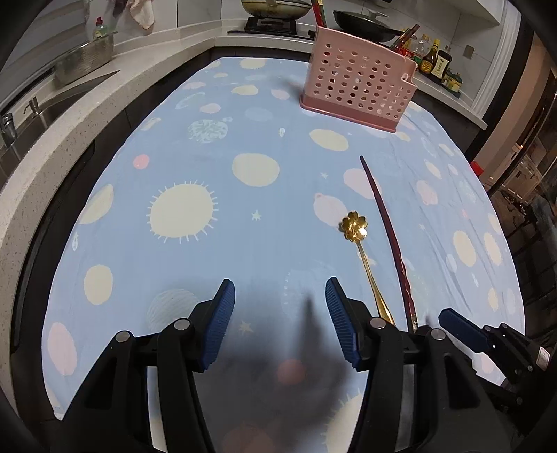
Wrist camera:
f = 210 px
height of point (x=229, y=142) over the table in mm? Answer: 0
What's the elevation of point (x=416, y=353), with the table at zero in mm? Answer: 83
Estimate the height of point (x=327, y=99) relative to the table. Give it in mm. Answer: 24
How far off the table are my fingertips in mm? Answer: 25
